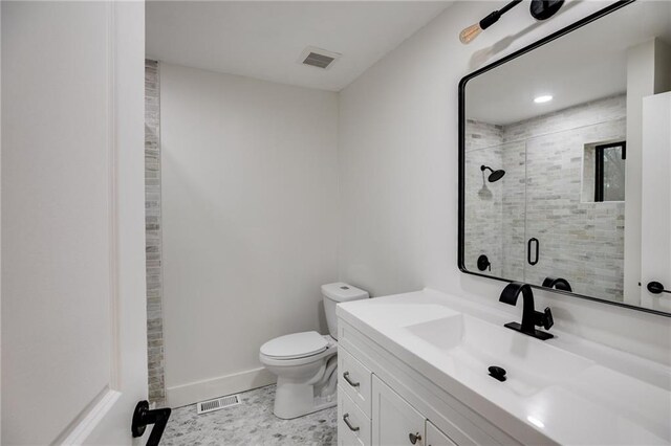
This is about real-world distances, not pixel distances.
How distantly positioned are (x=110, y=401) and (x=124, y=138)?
49 cm

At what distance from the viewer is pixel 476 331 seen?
1.34 meters

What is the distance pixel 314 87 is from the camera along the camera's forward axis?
2695 millimetres

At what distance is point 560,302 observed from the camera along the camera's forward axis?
1.19 meters

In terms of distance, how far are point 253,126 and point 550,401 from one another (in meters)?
2.42

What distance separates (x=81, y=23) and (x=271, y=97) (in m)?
2.21

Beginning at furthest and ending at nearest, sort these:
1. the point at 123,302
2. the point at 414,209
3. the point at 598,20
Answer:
the point at 414,209
the point at 598,20
the point at 123,302

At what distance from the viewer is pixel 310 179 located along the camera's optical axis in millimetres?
2729

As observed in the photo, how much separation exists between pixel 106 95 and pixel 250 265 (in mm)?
2052

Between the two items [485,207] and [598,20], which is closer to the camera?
[598,20]

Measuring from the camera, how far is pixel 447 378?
92cm

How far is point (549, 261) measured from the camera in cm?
122

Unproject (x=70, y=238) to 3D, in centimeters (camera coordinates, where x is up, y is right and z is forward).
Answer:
(-2, -38, 45)

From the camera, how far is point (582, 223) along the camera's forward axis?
1.12 metres

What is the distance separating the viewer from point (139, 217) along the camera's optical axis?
695 millimetres

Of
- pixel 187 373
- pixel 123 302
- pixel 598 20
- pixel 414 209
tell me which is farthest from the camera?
pixel 187 373

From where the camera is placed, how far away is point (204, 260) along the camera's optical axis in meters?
2.37

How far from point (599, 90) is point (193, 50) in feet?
7.20

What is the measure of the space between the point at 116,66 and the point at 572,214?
141cm

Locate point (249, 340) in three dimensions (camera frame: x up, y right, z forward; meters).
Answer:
(-0.93, -0.68, 2.51)

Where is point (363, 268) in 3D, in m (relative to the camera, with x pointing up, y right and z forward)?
(-0.36, 0.22, 2.47)

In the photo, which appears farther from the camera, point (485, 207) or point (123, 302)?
point (485, 207)

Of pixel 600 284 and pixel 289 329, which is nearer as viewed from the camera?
pixel 600 284
